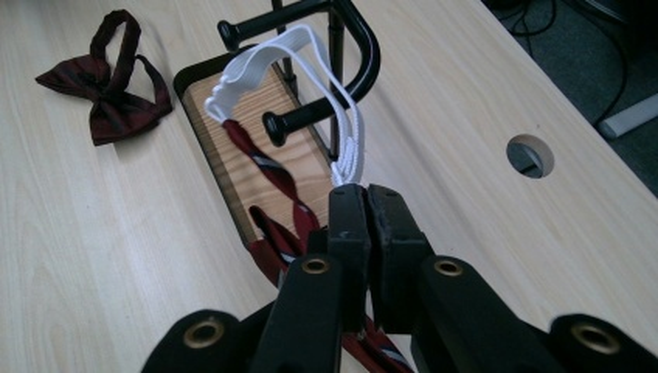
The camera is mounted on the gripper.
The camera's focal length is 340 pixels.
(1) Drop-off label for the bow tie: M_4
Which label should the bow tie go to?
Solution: The bow tie should go to M_4.
(2) The rack near 365,55 — depth, in inches? No need to be exact.
Solution: about 5 inches
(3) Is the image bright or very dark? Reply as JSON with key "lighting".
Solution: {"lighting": "bright"}
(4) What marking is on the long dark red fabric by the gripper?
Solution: Greyish diagonal stripes
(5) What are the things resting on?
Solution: They are on a pale, wood-look desk or table.
